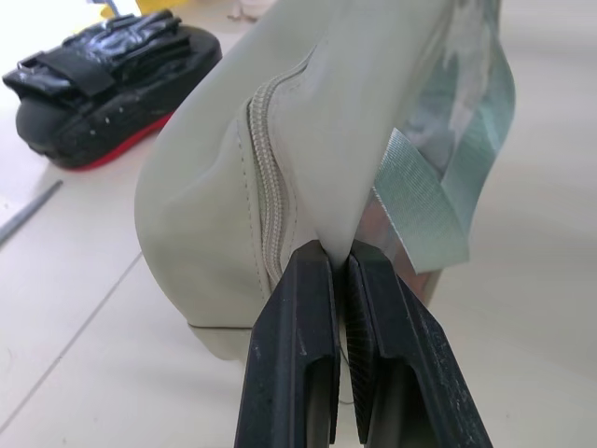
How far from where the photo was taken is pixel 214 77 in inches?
4.99

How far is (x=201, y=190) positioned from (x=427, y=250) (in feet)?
0.258

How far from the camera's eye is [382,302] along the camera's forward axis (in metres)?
0.068

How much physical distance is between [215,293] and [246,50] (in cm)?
8.7

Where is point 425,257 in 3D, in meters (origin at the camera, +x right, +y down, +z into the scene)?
(0.045, 0.011, 0.130)

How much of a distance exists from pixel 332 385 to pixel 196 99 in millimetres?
103

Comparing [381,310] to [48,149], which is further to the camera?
[48,149]

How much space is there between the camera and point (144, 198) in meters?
0.120

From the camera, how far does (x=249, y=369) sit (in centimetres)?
6.0

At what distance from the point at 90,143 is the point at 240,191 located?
12.41 inches

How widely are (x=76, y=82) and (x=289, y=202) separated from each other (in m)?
0.334

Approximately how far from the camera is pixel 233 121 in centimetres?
11.1

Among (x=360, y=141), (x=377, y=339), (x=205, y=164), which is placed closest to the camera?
(x=377, y=339)

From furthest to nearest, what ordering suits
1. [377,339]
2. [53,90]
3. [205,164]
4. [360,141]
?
[53,90]
[205,164]
[360,141]
[377,339]

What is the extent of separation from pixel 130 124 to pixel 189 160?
0.956 feet

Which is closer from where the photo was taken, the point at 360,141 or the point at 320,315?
the point at 320,315

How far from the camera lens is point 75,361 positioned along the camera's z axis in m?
0.238

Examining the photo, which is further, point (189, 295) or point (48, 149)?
point (48, 149)

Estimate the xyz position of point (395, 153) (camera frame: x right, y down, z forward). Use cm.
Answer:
(2.7, -2.1, 10.4)

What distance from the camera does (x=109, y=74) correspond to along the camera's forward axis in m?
0.348

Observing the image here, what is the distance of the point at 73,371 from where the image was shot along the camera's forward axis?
23.4 cm

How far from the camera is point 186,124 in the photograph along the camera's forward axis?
0.399 feet

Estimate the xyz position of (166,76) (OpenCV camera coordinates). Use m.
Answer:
(-0.133, -0.152, 0.367)
